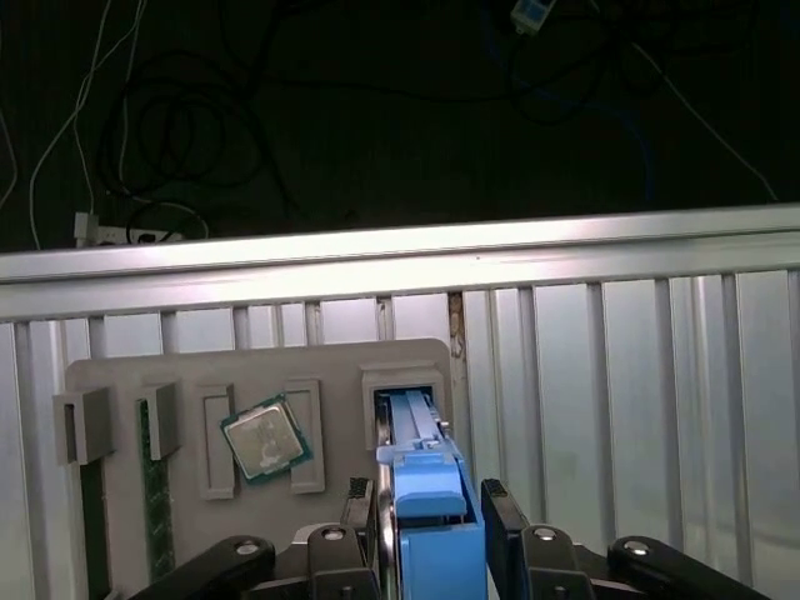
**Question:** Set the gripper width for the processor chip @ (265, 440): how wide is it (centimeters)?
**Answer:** 3.6 cm

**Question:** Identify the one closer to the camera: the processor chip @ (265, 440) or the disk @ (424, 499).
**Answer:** the disk

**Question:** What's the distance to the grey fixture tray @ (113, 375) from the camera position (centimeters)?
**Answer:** 26.0 cm

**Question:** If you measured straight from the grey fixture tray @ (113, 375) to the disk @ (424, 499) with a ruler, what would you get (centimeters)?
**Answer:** 21.2 cm

